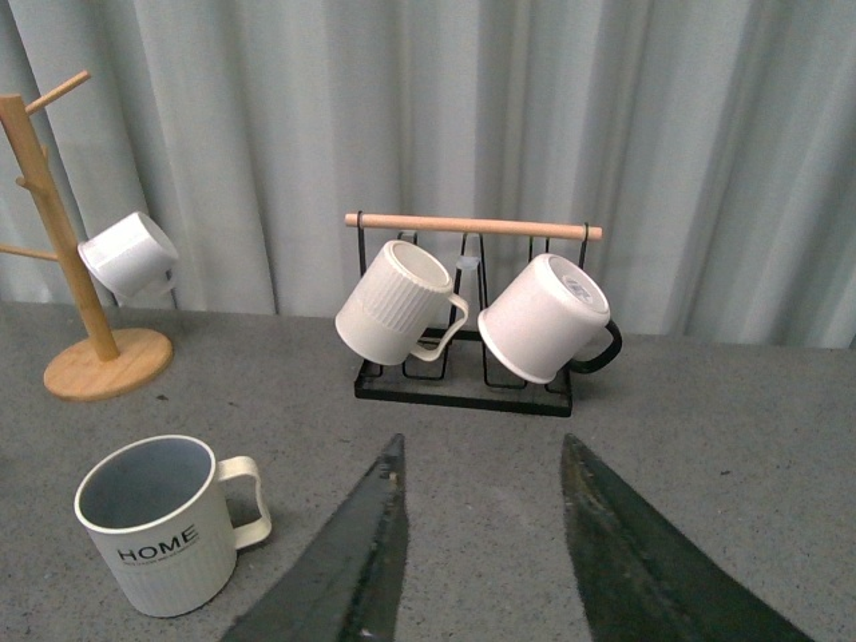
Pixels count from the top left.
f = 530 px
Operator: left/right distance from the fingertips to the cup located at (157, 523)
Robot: 16.6 centimeters left.
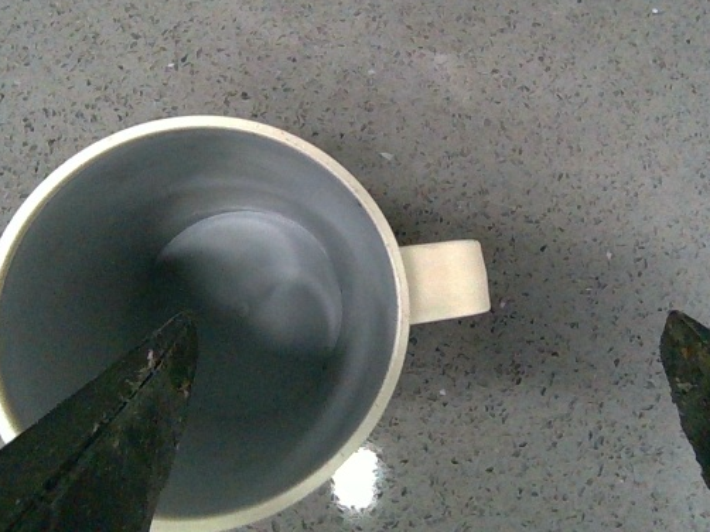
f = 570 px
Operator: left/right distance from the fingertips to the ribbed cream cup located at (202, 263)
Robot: 6.9 centimeters left.
